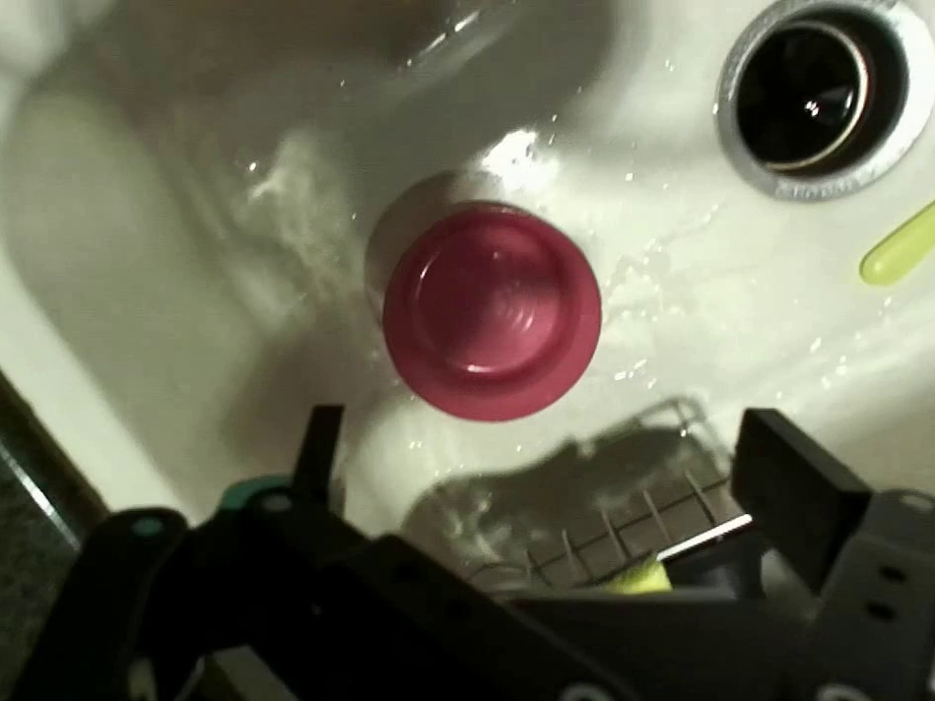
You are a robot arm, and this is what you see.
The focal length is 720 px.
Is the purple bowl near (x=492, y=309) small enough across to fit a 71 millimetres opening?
no

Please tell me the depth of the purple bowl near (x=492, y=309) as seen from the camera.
Close to 42.0 centimetres.

